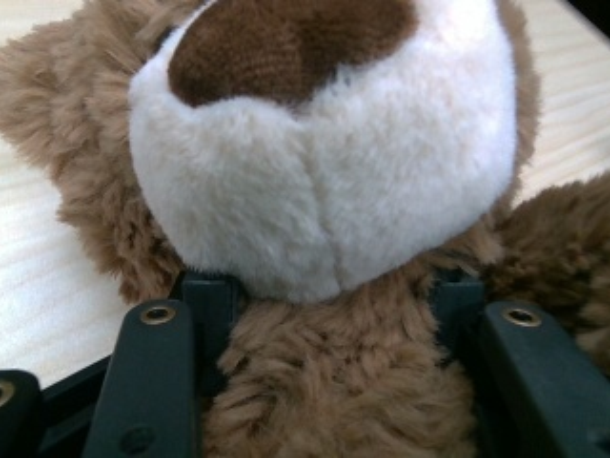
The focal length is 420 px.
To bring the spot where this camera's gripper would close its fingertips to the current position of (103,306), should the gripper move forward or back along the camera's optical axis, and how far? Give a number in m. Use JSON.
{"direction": "forward", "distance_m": 0.033}

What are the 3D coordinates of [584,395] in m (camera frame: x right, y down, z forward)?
(0.037, 0.022, 0.057)

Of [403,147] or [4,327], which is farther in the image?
[4,327]

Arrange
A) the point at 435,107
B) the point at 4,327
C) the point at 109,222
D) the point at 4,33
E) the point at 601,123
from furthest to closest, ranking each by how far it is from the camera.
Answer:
the point at 601,123
the point at 4,33
the point at 4,327
the point at 109,222
the point at 435,107

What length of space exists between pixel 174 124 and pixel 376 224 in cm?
3.9

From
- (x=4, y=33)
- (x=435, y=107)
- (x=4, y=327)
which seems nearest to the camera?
(x=435, y=107)

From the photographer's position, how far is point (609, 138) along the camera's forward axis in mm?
282

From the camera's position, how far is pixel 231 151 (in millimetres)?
67

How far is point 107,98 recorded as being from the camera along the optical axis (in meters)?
0.089

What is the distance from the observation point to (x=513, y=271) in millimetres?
88

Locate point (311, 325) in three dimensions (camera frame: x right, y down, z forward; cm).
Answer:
(0.1, 1.8, 7.7)

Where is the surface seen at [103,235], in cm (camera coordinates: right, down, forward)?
(-5.2, 0.2, 10.3)

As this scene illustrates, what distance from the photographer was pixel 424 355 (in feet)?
0.248

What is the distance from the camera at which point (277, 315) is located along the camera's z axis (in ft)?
0.259

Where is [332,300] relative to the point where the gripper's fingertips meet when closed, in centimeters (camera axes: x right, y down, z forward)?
(0.3, 0.6, -3.4)

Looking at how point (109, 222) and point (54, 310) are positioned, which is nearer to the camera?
point (109, 222)

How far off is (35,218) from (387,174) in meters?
0.149

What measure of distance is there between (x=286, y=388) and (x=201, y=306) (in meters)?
0.022

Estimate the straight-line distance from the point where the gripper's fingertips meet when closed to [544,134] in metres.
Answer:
0.221

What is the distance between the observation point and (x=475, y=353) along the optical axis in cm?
7.6

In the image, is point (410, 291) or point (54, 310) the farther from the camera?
point (54, 310)

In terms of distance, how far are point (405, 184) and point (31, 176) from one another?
0.161 metres

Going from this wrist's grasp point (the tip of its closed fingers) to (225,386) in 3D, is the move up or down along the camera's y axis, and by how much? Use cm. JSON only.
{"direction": "down", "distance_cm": 2.1}

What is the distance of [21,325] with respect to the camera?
5.37 inches

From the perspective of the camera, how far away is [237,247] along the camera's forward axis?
76 mm

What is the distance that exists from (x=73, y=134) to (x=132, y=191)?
2.0 cm

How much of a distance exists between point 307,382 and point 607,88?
1.146ft
